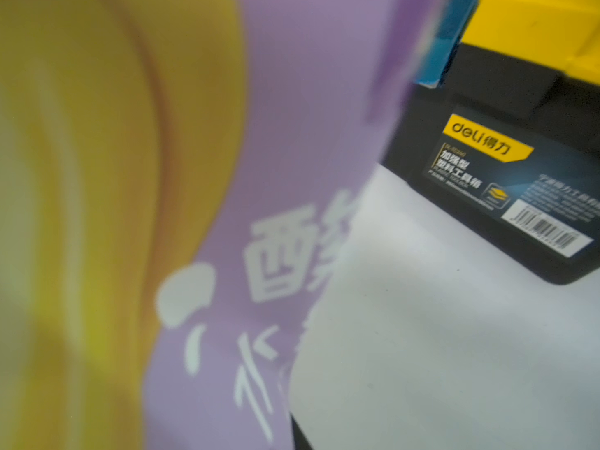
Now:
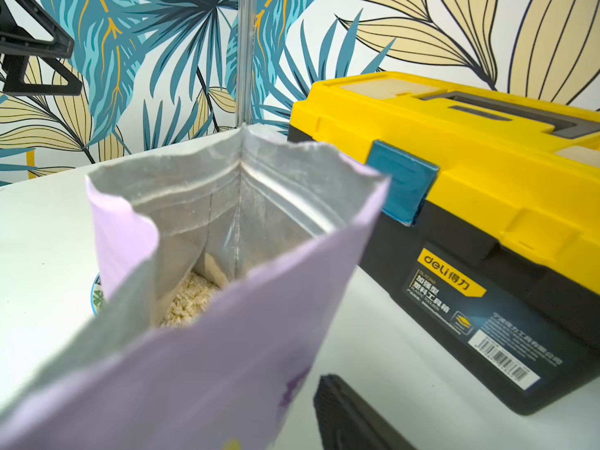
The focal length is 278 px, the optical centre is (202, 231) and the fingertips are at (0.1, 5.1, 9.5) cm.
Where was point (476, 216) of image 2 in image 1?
[533, 46]
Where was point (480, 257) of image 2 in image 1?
[531, 104]
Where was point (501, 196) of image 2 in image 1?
[577, 3]
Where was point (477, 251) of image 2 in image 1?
[528, 96]
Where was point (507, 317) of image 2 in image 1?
[558, 177]
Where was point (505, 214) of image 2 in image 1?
[579, 30]
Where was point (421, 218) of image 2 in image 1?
[452, 71]
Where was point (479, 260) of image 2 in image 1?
[530, 109]
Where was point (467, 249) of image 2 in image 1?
[513, 98]
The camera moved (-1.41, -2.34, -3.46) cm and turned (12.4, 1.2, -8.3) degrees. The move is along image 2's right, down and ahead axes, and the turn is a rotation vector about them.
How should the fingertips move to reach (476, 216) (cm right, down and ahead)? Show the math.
Same point in image 1: (533, 46)
Lens distortion: small, but non-square pixels can throw off triangulation
Estimated depth ≈ 20.8 cm
Right of the camera ≈ 20.6 cm
Down from the camera ≈ -1.0 cm
From the fingertips = (right, down, depth) - fingertips = (20.6, -1.0, 20.8) - (0.1, 5.1, 9.5) = (20.5, -6.1, 11.3) cm
Between the fingers? no
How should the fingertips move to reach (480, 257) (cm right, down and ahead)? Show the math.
Same point in image 1: (531, 104)
Lens distortion: small, but non-square pixels can throw off triangulation
Estimated depth ≈ 21.5 cm
Right of the camera = (x - centre x) · depth / focal length = (480 - 202) · 21.5 / 278 = 21.5 cm
Down from the camera = (y - centre y) · depth / focal length = (257 - 231) · 21.5 / 278 = 2.0 cm
From the fingertips = (right, down, depth) - fingertips = (21.5, 2.0, 21.5) - (0.1, 5.1, 9.5) = (21.4, -3.1, 12.0) cm
Between the fingers? no
